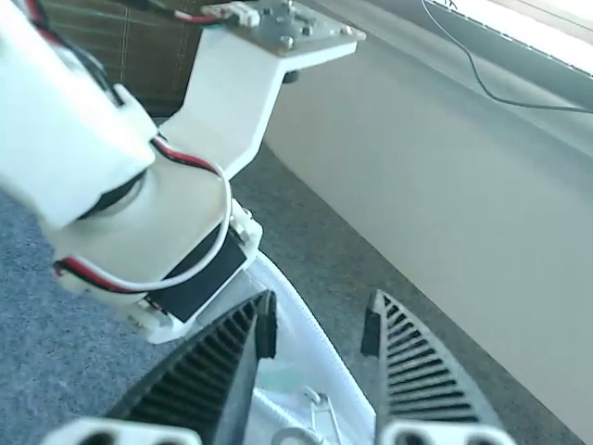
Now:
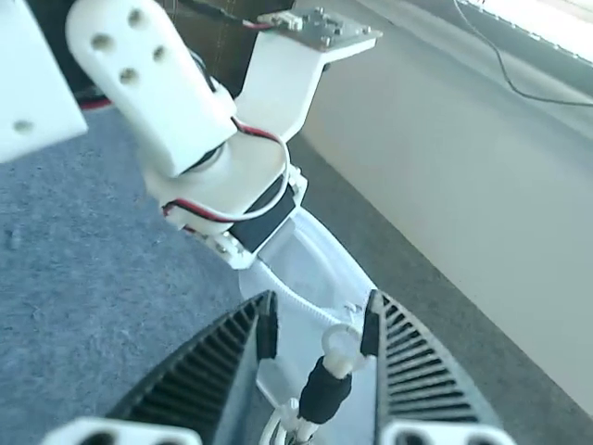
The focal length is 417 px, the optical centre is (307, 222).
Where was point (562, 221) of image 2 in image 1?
[545, 231]
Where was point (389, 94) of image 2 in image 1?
[357, 103]
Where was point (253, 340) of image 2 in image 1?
on the gripper
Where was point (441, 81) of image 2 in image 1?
[411, 88]
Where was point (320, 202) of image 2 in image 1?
[289, 219]
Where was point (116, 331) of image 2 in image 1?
[52, 383]
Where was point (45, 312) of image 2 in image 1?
out of view
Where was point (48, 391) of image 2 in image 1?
out of view
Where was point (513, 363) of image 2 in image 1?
[501, 385]
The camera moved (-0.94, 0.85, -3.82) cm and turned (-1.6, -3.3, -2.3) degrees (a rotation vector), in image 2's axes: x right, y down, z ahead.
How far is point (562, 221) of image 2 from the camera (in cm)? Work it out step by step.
Match in image 1: (545, 231)
Lens distortion: small
Corrected for the turn = (545, 231) rotated by (1.6, 3.3, 2.3) degrees = (577, 230)
Disparity in x = 577 - 562 = 15 px
Pixels from centre = 577 - 307 = 270 px
Depth = (focal length * move right - pixels from centre * move ahead) / disparity = (417 * (-0.94) - 270 * (-3.82)) / 15 = (-391.98 - (-1031.4)) / 15 = 639.42 / 15 = 42.6 cm
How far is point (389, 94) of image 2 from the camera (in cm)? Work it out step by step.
Match in image 1: (357, 103)
Lens distortion: small
Corrected for the turn = (357, 103) rotated by (1.6, 3.3, 2.3) degrees = (387, 92)
Disparity in x = 387 - 389 = -2 px, too small to triangulate
Depth: about 56.3 cm
